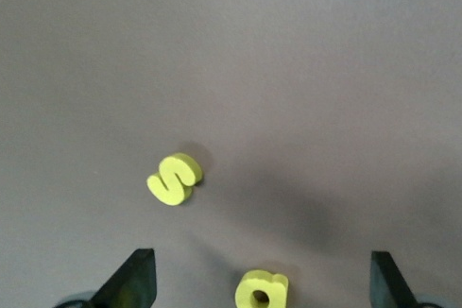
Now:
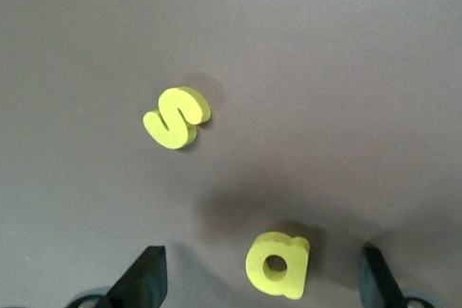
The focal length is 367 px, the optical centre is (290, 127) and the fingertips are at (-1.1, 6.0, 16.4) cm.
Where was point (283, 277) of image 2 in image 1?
out of view
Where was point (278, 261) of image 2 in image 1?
[261, 294]
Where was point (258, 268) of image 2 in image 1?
[245, 301]
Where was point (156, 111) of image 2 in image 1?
[157, 174]
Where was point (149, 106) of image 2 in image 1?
[151, 170]
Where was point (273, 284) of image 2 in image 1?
out of view
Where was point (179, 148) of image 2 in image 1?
[177, 204]
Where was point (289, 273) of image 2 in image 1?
[271, 305]
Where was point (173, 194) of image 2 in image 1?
[173, 239]
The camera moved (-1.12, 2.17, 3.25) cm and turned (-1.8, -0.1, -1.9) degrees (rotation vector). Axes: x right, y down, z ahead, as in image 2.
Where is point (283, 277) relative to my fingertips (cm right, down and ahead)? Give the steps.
In image 1: out of view, so can't triangulate
Depth: about 14.7 cm
Right of the camera = (x - centre x) * depth / focal length = (283 - 290) * 14.7 / 367 = -0.3 cm
Down from the camera = (y - centre y) * depth / focal length = (277 - 127) * 14.7 / 367 = 6.0 cm
From the fingertips = (right, down, depth) - fingertips = (-0.3, 6.0, 14.7) - (-1.1, 6.0, 16.4) = (0.8, 0.0, -1.7) cm
Between the fingers? yes
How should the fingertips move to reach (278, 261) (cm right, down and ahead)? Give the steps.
In image 1: (261, 294)
Lens distortion: small
Without the rotation = (261, 294) rotated by (1.8, 0.1, 1.9) degrees = (257, 279)
Shift in x = 257 - 278 = -21 px
Pixels from centre = 257 - 290 = -33 px
Depth = (focal length * move right - pixels from centre * move ahead) / shift = (367 * (-1.12) - (-33) * 3.25) / (-21) = (-411.04 - (-107.25)) / (-21) = -303.79 / (-21) = 14.5 cm
Right of the camera = (x - centre x) * depth / focal length = (278 - 290) * 14.5 / 367 = -0.5 cm
Down from the camera = (y - centre y) * depth / focal length = (261 - 127) * 14.5 / 367 = 5.3 cm
From the fingertips = (right, down, depth) - fingertips = (-0.5, 5.3, 14.5) - (-1.1, 6.0, 16.4) = (0.6, -0.7, -1.9) cm
Between the fingers? yes
